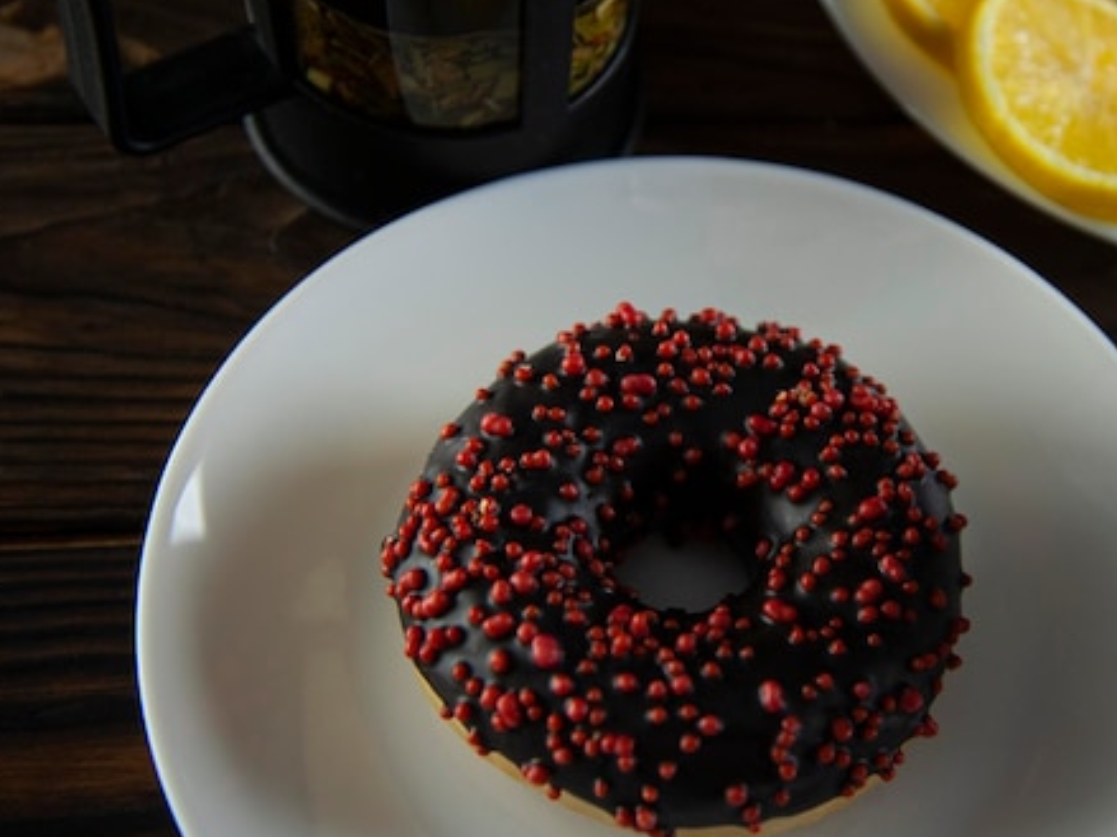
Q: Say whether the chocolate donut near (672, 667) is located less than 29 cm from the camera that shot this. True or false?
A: False.
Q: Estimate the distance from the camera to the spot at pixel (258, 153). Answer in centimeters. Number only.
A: 47.8
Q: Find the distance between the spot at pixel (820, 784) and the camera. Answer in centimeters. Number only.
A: 38.8
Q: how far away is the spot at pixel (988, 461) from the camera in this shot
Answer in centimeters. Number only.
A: 43.9
